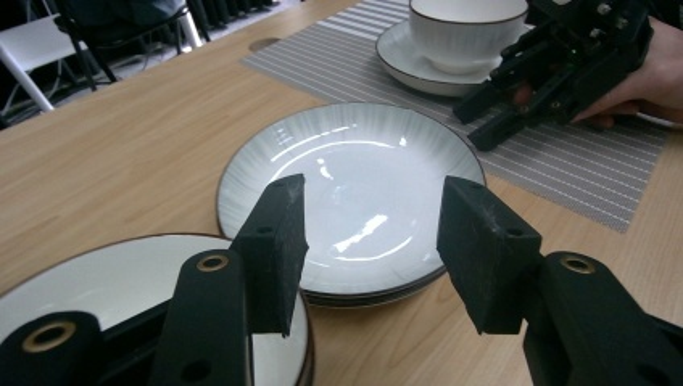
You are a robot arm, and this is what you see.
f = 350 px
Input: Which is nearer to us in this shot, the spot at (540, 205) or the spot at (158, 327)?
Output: spot at (158, 327)
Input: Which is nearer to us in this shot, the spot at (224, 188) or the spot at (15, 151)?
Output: spot at (224, 188)
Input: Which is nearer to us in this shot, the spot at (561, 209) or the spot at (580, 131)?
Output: spot at (561, 209)
